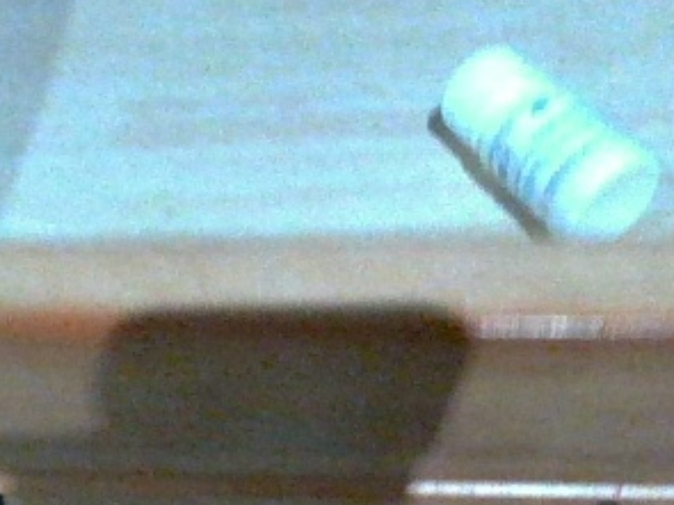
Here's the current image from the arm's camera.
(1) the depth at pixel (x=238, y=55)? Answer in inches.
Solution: I'd estimate 11.7 in.
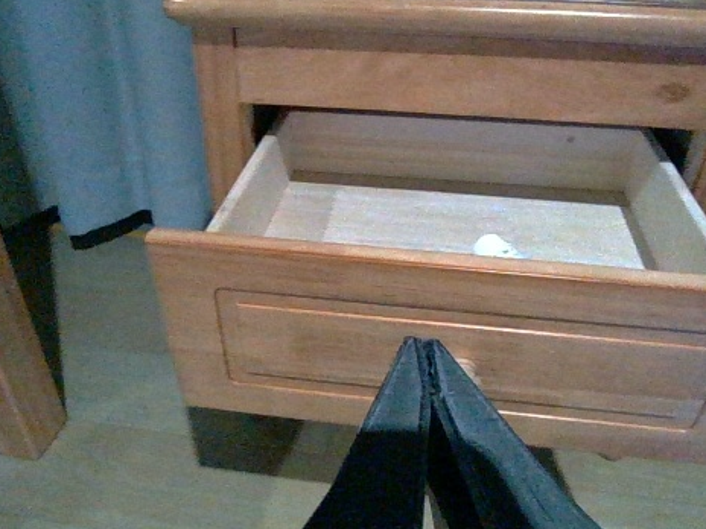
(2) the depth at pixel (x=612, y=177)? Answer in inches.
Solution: I'd estimate 21.0 in.
